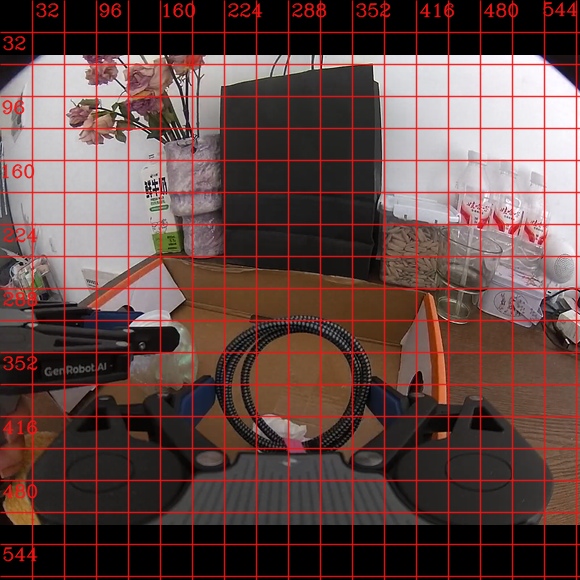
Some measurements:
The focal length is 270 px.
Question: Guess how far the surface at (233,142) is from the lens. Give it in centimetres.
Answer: ~36.1 cm.

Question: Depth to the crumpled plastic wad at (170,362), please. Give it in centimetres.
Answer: ~20.9 cm.

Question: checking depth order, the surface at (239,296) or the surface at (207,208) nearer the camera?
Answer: The surface at (239,296).

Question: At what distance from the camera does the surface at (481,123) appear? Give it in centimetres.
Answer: ~27.0 cm.

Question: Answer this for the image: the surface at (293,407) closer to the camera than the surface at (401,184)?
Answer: Yep.

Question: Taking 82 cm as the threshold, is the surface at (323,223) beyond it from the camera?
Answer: Nope.

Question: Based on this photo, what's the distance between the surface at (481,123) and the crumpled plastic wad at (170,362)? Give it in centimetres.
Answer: ~55.3 cm.

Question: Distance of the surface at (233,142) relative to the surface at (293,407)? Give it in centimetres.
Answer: ~39.4 cm.

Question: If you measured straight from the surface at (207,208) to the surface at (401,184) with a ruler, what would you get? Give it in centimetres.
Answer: ~34.7 cm.

